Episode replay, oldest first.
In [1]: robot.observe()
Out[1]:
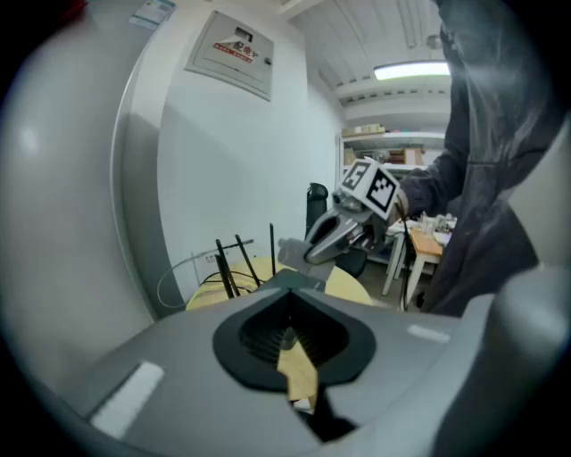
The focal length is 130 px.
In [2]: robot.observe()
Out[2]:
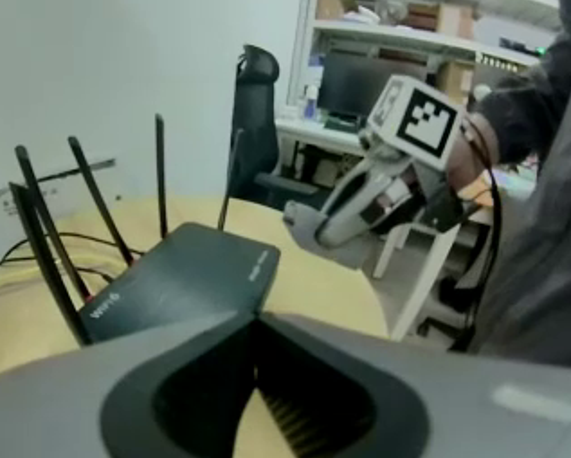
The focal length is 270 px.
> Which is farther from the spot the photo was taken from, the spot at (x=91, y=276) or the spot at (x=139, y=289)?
spot at (x=91, y=276)
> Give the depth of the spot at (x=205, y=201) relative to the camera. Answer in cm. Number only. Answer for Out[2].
61
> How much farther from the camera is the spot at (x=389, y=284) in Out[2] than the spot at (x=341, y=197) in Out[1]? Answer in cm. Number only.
149
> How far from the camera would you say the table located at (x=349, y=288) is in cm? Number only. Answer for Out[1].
42
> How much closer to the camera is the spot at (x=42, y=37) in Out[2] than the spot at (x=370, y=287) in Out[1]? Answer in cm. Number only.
117
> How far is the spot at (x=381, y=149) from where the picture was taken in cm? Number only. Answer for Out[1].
164
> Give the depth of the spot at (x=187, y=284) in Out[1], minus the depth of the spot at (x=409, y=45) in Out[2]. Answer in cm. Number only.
-111
